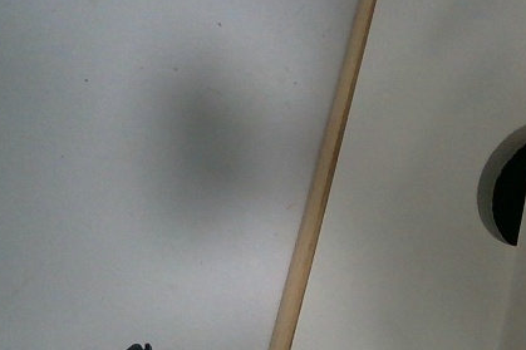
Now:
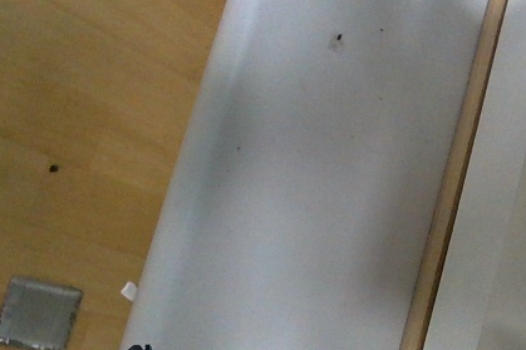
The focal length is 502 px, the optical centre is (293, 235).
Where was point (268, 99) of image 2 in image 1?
[31, 11]
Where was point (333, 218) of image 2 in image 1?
[151, 173]
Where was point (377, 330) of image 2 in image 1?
[234, 322]
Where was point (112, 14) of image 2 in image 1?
hidden
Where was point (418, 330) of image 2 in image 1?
[292, 320]
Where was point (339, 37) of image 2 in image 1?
out of view
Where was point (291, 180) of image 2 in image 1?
[78, 119]
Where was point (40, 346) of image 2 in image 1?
out of view
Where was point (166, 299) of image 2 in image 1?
out of view
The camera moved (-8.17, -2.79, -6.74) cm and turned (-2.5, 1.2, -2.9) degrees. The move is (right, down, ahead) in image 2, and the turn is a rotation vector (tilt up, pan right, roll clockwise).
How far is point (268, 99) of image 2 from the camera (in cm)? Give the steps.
Match in image 1: (31, 11)
Lens distortion: small
Corrected for the turn = (31, 11) rotated by (2.5, -1.2, 2.9) degrees = (24, -32)
Shift in x = 24 - 268 = -244 px
Pixels from centre = 24 - 293 = -269 px
Depth = (focal length * move right - pixels from centre * move ahead) / shift = (502 * (-8.17) - (-269) * (-6.74)) / (-244) = (-4101.34 - 1813.06) / (-244) = -5914.4 / (-244) = 24.2 cm
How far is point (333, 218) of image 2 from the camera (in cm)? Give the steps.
Match in image 1: (151, 173)
Lens distortion: small
Corrected for the turn = (151, 173) rotated by (2.5, -1.2, 2.9) degrees = (143, 143)
Shift in x = 143 - 333 = -190 px
Pixels from centre = 143 - 293 = -150 px
Depth = (focal length * move right - pixels from centre * move ahead) / shift = (502 * (-8.17) - (-150) * (-6.74)) / (-190) = (-4101.34 - 1011) / (-190) = -5112.34 / (-190) = 26.9 cm
